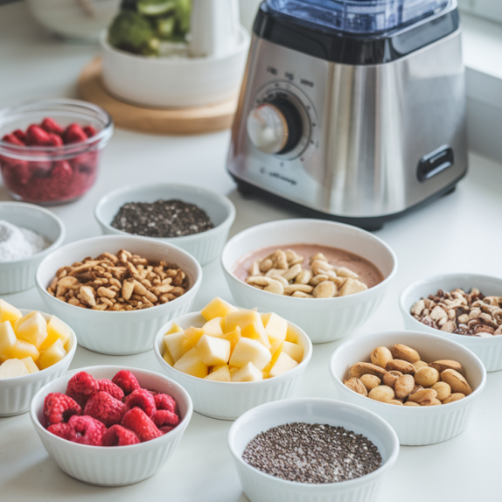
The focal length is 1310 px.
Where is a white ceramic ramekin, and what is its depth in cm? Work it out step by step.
Position in the image: (311, 310)
Edges: (222, 256), (385, 290)
Apparent size = √((385 − 222)² + (290 − 256)²) = 167 px
Actual size ≈ 12.4 cm
Depth = focal length × actual size / apparent size = 1310 × 12.4 / 167 = 97.3 cm
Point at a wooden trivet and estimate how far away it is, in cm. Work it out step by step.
Position in the image: (152, 115)
Edges: (79, 91), (227, 127)
Apparent size = √((227 − 79)² + (127 − 91)²) = 152 px
Actual size ≈ 14.8 cm
Depth = focal length × actual size / apparent size = 1310 × 14.8 / 152 = 127.6 cm
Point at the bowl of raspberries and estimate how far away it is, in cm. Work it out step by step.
Position in the image: (110, 423)
Edges: (33, 425), (189, 420)
Apparent size = √((189 − 33)² + (425 − 420)²) = 156 px
Actual size ≈ 9.9 cm
Depth = focal length × actual size / apparent size = 1310 × 9.9 / 156 = 83.1 cm
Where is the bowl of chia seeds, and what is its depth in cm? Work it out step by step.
Position in the image: (312, 451)
Edges: (228, 448), (399, 453)
Apparent size = √((399 − 228)² + (453 − 448)²) = 171 px
Actual size ≈ 10.7 cm
Depth = focal length × actual size / apparent size = 1310 × 10.7 / 171 = 82.0 cm
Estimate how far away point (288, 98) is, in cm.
105.9
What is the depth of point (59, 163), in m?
1.115
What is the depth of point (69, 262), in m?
1.008
